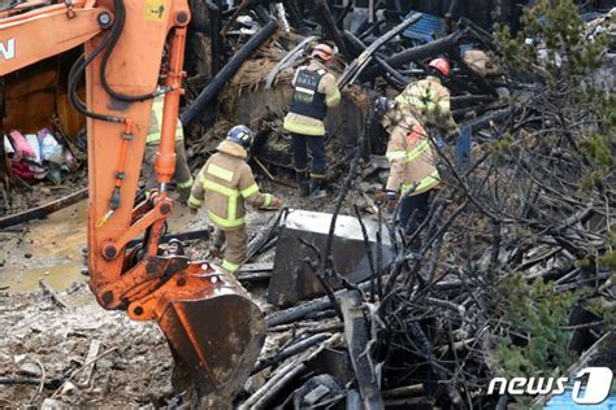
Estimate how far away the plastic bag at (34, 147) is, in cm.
1358.6
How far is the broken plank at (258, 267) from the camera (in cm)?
1036.7
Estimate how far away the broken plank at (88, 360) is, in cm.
843.0
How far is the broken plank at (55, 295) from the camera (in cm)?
1059.0
